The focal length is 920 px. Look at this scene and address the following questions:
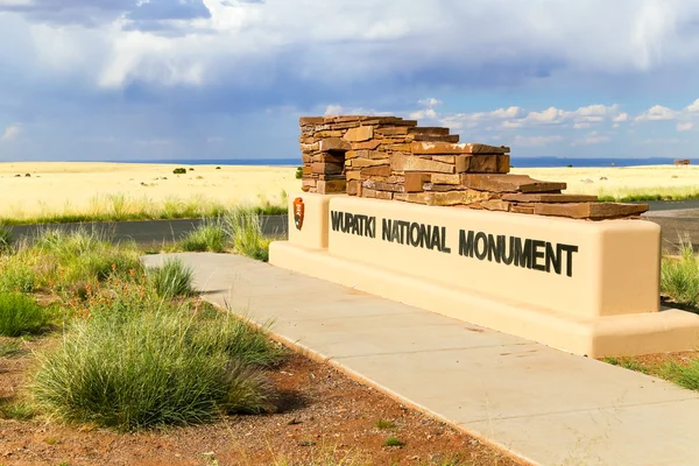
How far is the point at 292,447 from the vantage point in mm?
5660

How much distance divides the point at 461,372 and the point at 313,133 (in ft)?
26.9

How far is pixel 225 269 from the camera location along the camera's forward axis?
48.0 feet

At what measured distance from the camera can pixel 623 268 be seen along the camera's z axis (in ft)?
27.9

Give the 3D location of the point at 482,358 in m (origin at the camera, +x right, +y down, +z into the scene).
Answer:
(1.16, 1.09, 8.02)

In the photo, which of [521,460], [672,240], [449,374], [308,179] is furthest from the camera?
[672,240]

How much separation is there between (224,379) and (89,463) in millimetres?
1323

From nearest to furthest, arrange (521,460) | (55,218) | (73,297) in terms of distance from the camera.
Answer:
1. (521,460)
2. (73,297)
3. (55,218)

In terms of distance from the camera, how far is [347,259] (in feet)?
43.3

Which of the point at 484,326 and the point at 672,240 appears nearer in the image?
the point at 484,326

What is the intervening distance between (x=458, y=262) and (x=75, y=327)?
15.4ft

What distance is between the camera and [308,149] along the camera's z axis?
597 inches

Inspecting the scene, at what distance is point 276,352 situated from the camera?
26.9 ft

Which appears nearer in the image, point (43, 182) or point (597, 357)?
point (597, 357)

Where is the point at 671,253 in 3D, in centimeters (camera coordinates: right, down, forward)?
(600, 38, 1722)

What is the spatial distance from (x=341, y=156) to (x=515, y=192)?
5.16 metres

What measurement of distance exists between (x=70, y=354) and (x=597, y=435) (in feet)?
11.7

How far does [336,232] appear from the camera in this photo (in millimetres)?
13773

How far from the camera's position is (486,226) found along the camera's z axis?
32.4 ft

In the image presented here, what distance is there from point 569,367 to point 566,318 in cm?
89

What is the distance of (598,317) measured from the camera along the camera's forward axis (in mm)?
8445

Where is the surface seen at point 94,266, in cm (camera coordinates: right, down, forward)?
(-380, 50, 1379)

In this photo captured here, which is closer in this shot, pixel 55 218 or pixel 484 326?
pixel 484 326
